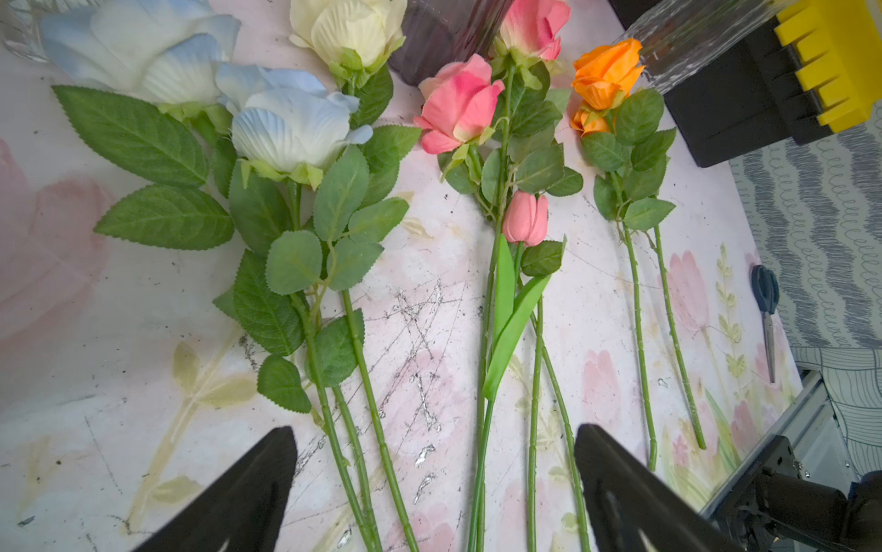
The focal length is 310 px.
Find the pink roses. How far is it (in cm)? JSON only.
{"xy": [458, 102], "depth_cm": 23.4}
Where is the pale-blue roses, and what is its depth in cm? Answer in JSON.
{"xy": [291, 124], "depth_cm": 15.8}
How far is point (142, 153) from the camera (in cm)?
15.0
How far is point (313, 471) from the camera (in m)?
0.194
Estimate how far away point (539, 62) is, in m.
0.285
